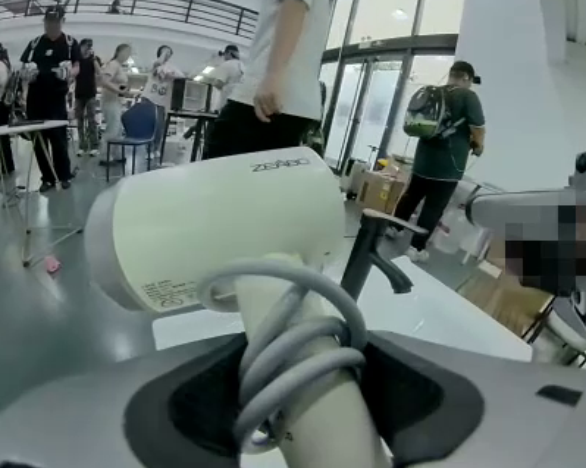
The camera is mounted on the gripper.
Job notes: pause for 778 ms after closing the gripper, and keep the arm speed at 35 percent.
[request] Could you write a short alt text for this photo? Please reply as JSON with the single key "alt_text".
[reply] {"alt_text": "A pale hair dryer with its cord wound around the handle, held by a gripper in a busy indoor hall"}
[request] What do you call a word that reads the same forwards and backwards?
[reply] A palindrome
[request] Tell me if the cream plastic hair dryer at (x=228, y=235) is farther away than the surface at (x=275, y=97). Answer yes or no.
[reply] No
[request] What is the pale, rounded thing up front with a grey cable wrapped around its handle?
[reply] A hair dryer
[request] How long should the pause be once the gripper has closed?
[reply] 778 ms
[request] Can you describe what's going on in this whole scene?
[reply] A pale hair dryer with a grey cord coiled around its handle is held up close to the camera, above a white surface with a black faucet. Behind it is a bright indoor hall where several people are standing around, including one wearing a backpack near tall glass doors. Tables, a blue chair and cardboard boxes can be seen in the background.
